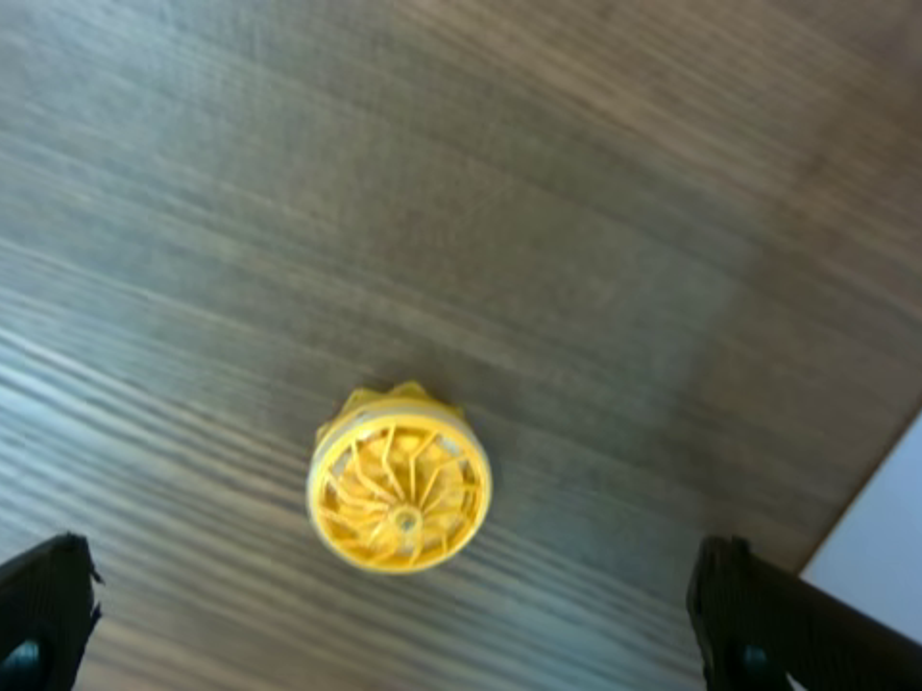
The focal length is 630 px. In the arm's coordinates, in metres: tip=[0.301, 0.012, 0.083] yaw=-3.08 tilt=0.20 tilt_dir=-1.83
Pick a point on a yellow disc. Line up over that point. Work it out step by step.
Yellow disc: pixel (400, 476)
Spot straight below the gripper: (373, 392)
Offset right in the picture ≈ 0.008 m
Offset up in the picture ≈ -0.022 m
Picture right, in the arm's axes = (cos(yaw), sin(yaw)) = (cos(-3.08), sin(-3.08)) = (-0.998, -0.062)
Picture up, in the arm's axes = (-sin(yaw), cos(yaw)) = (0.062, -0.998)
Move = offset right × picture right + offset up × picture up = 0.008 × (-0.998, -0.062) + (-0.022) × (0.062, -0.998) = (-0.009, 0.021) m
New position = tip + move = (0.301, 0.012) + (-0.009, 0.021) = (0.292, 0.033) m
Distance to move = √((-0.009)² + 0.021²) = 0.023 m
Lined up to begin with (within 0.02 m)? 0.023 ≥ 0.02, so no
